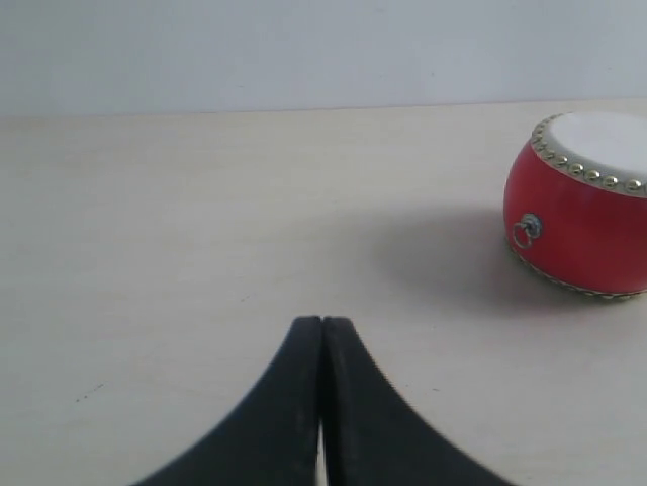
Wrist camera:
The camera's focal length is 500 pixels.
<question>Could you estimate how far the spot at pixel [413, 128] is from the camera in cm? Number only.</question>
<answer>61.4</answer>
<question>Quick one: depth of the spot at pixel [179, 411] in cm? Number only.</question>
<answer>29.0</answer>
<question>Is it more than 90 centimeters from the camera to the spot at pixel [380, 58]?</question>
<answer>no</answer>
<question>Which one is less deep in the scene, the spot at pixel [70, 172] or the spot at pixel [119, 105]?</question>
<answer>spot at pixel [70, 172]</answer>
<question>What's the depth to the spot at pixel [60, 277] in cm? Number only.</question>
<answer>38.5</answer>
<question>how far away is the spot at pixel [464, 101] from the camera in this shot
Measure in cm. Number only.</question>
<answer>67.7</answer>
